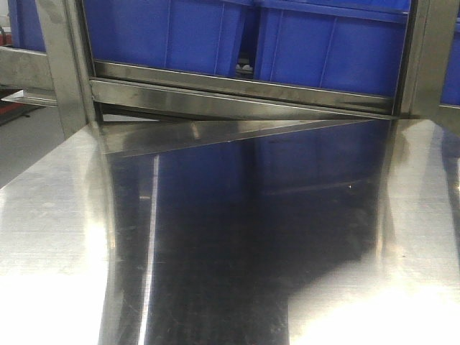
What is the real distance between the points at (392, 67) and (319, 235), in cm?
51.0
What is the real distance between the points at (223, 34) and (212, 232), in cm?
47.5
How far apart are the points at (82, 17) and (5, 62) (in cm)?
18.6
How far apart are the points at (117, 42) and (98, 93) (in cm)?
12.6
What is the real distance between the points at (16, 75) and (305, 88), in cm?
56.5
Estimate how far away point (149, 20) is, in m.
0.681
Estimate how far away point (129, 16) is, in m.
0.682
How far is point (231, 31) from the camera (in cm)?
68.0
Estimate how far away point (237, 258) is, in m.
0.294
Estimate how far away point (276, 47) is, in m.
0.686
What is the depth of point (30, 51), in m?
0.712
